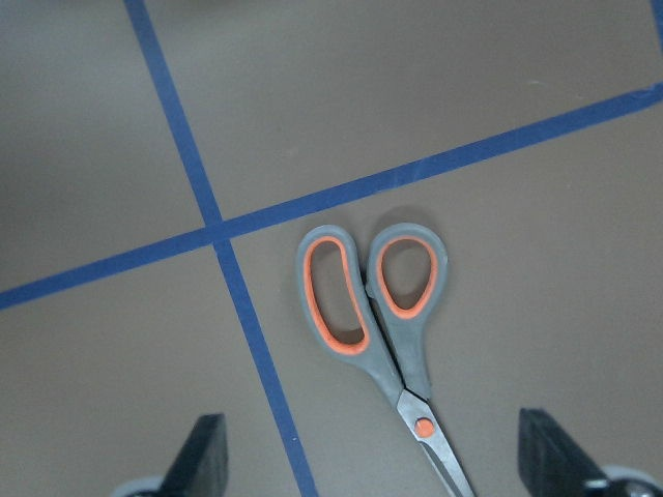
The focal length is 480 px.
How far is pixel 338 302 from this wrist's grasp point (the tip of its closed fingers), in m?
0.10

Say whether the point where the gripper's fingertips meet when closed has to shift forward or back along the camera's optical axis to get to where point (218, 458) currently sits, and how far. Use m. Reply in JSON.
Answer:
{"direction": "back", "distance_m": 0.025}

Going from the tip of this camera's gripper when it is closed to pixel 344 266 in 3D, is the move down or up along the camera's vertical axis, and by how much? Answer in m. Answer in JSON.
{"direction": "up", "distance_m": 0.049}

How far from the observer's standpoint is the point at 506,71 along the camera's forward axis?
234mm

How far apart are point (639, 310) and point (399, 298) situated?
12.3 centimetres

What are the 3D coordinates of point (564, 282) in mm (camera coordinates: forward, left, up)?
(247, -119, -16)

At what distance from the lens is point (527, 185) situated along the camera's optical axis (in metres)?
0.24

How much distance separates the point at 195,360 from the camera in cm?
27.0

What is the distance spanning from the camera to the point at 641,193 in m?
0.24

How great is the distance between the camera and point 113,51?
9.77 inches

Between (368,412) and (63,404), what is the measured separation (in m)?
0.18

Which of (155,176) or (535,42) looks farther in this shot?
(155,176)

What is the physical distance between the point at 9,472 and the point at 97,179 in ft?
0.62

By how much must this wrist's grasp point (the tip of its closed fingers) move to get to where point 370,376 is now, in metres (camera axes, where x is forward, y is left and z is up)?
(0.096, -0.008, -0.009)

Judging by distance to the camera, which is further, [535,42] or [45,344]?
[45,344]

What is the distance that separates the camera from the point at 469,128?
239mm

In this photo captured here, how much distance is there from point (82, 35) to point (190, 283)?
140 mm

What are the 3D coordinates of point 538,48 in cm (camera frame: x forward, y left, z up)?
(23.1, -9.9, 9.7)

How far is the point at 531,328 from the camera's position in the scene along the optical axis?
0.25 meters

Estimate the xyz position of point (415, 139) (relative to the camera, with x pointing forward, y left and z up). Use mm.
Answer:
(242, -42, 56)

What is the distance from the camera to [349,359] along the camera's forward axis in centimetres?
25.3

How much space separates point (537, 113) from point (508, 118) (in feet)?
0.05

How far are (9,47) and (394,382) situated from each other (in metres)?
0.27

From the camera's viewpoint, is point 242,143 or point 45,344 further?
point 45,344

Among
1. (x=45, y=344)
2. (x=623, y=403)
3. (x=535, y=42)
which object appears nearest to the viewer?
(x=535, y=42)

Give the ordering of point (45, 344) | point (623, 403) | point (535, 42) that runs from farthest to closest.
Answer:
point (45, 344), point (623, 403), point (535, 42)

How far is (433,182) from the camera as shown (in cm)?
24.5
